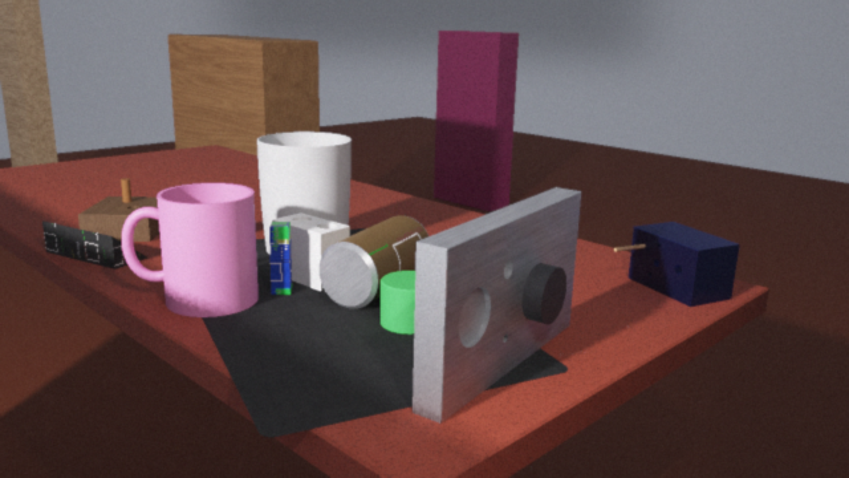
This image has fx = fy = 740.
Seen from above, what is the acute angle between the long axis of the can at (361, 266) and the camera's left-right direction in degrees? 63
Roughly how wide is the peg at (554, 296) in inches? 2
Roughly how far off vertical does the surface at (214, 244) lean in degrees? 0
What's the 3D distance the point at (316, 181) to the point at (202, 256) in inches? 7
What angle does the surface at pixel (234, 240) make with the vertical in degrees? 0
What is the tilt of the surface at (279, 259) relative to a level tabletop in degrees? 90
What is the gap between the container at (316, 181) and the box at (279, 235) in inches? 3
